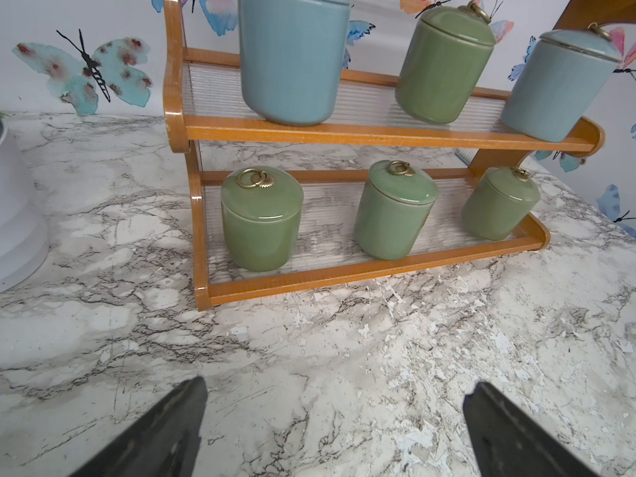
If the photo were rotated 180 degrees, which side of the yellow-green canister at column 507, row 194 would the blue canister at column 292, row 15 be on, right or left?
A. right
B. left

A

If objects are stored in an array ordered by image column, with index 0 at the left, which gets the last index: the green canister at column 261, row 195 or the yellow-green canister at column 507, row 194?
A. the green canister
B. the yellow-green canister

B

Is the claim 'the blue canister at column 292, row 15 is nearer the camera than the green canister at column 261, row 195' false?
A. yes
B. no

B

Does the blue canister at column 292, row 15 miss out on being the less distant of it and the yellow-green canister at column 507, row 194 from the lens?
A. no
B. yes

A

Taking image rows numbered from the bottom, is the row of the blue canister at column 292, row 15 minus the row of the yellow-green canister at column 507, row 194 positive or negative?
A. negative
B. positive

B

